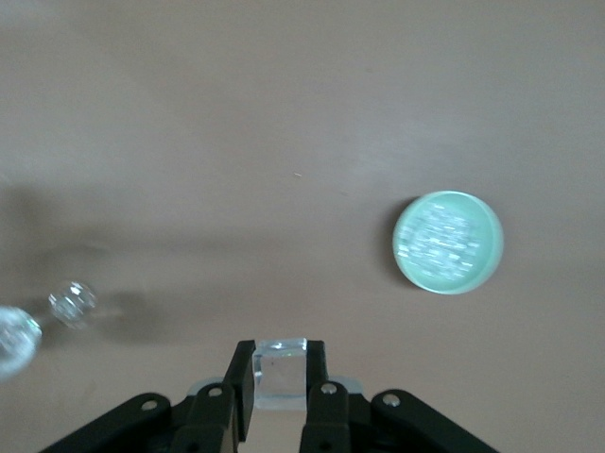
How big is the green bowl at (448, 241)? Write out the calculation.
Physical size ≈ 14.4 cm
Opposite edges: (393, 242), (503, 242)
Size in pixels = 503 − 393 = 110 px
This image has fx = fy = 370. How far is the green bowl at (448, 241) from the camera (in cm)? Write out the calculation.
Distance from the camera = focal length × physical size ÷ size in pixels = 370 × 14.4 ÷ 110 = 48.4 cm
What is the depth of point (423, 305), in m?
0.533
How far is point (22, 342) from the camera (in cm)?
41.0
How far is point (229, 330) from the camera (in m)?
0.541
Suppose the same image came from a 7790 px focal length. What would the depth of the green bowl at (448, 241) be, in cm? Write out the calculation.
Distance from the camera = focal length × physical size ÷ size in pixels = 7790 × 14.4 ÷ 110 = 1019.8 cm
